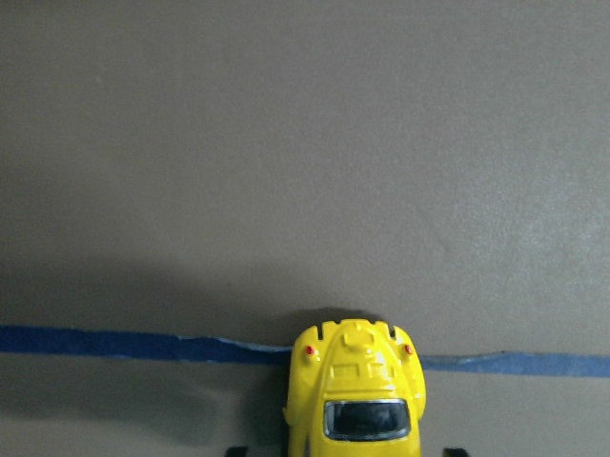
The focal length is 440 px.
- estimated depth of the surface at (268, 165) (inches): 6
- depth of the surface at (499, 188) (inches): 6
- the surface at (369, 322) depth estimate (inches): 6
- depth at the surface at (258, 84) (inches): 6
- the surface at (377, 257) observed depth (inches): 6
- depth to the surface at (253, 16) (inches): 5
